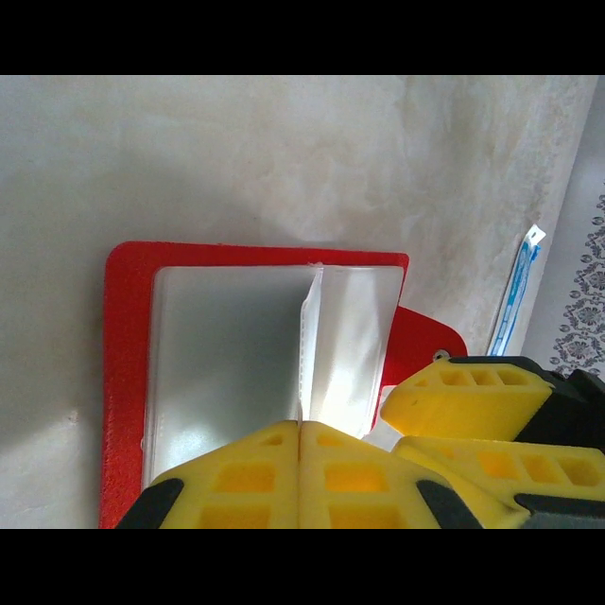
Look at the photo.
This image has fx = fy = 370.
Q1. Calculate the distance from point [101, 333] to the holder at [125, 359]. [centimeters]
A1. The distance separating point [101, 333] and the holder at [125, 359] is roughly 0.8 cm.

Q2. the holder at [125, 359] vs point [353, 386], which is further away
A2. Of the holder at [125, 359] and point [353, 386], the one farther from the camera is point [353, 386].

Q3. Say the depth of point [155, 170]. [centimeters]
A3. Looking through the camera, point [155, 170] is about 9.1 cm away.

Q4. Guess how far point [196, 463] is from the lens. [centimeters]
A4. The camera is separated from point [196, 463] by 6.9 cm.

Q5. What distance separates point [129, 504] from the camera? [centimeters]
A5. Along the camera's viewing axis, point [129, 504] is 10.5 cm out.

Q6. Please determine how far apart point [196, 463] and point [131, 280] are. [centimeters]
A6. Measured in 3D, the distance from point [196, 463] to point [131, 280] is 4.7 cm.

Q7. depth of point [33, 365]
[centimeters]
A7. Relative to the camera, point [33, 365] sits at a depth of 8.1 cm.

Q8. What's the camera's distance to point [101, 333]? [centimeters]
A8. Looking through the camera, point [101, 333] is about 9.1 cm away.

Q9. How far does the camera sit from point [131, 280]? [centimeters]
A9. The depth at point [131, 280] is 9.0 cm.

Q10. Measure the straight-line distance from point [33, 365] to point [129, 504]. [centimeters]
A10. The distance of point [33, 365] from point [129, 504] is about 5.1 cm.

